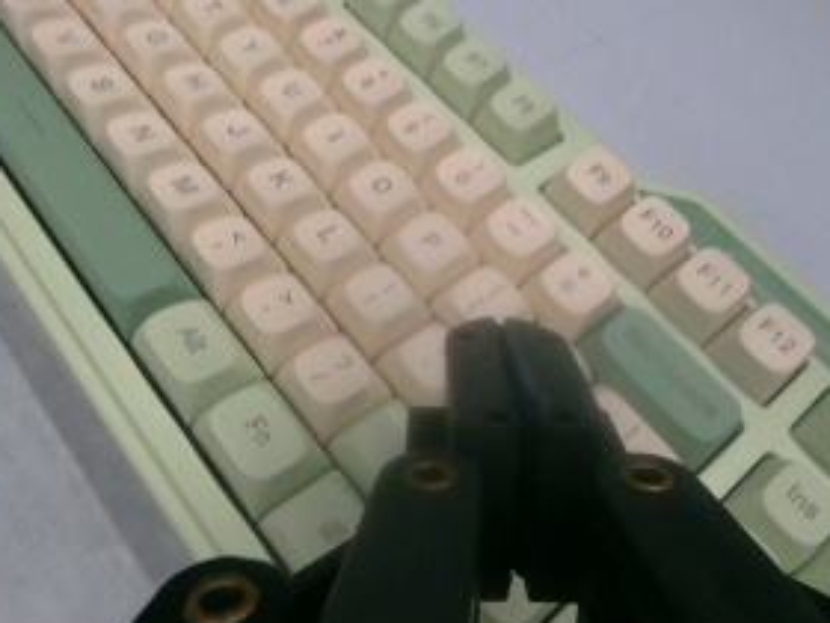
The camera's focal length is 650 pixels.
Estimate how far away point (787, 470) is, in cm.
13.1
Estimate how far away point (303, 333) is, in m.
0.131
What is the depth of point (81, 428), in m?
0.142
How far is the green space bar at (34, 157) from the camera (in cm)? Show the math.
Physical size: about 1.8 cm
Edges: (12, 174), (77, 127)
Size in pixels = sqrt((77 - 12)^2 + (174 - 127)^2) = 80 px
Distance = focal length * physical size / size in pixels = 650 * 1.8 / 80 = 14.6 cm
